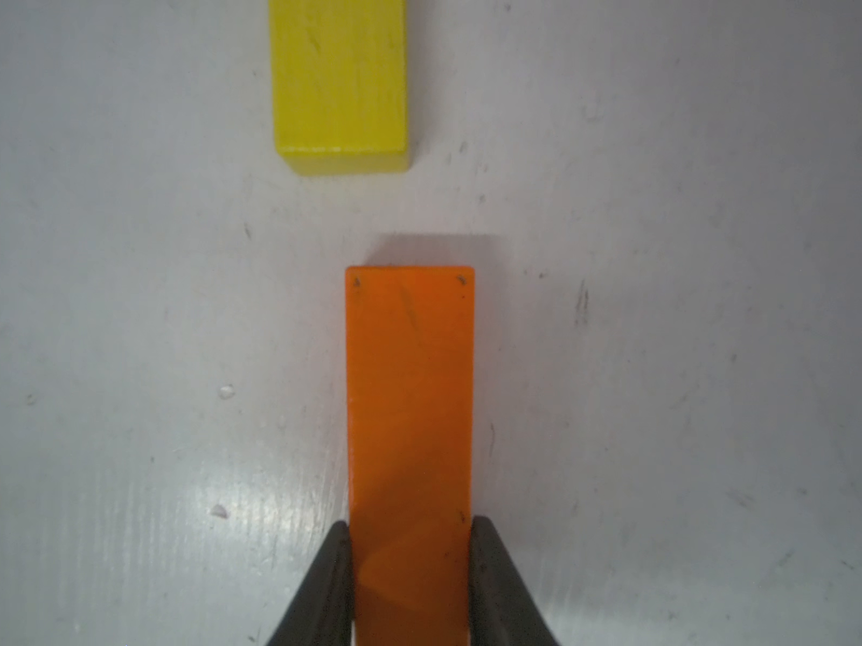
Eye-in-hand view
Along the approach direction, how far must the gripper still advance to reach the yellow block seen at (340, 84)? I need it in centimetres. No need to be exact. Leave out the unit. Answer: 2
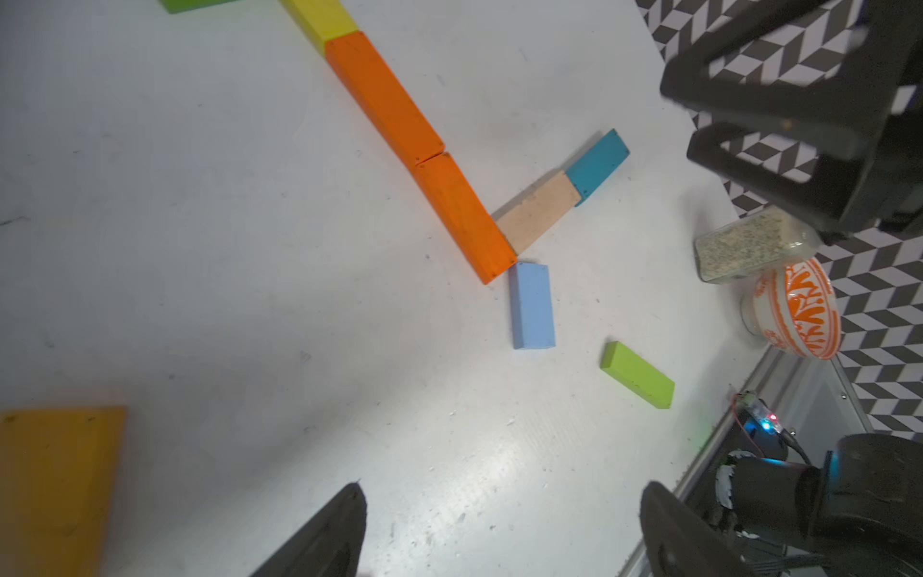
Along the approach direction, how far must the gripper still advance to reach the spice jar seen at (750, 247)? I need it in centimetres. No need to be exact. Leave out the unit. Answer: 24
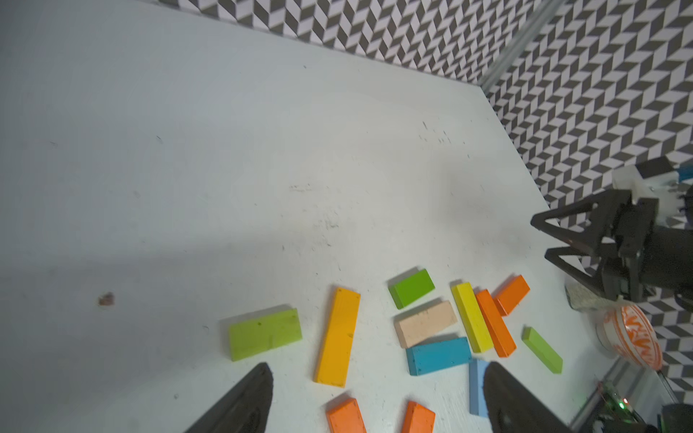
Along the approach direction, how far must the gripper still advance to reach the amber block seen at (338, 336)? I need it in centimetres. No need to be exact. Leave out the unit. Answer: 12
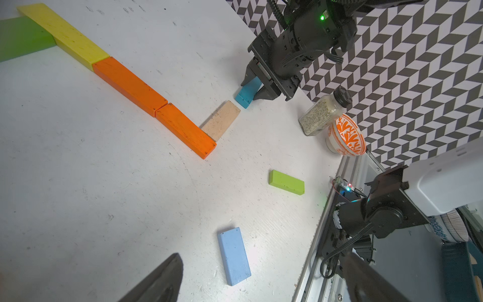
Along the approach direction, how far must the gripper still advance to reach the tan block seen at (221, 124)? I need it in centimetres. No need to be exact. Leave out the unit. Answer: 22
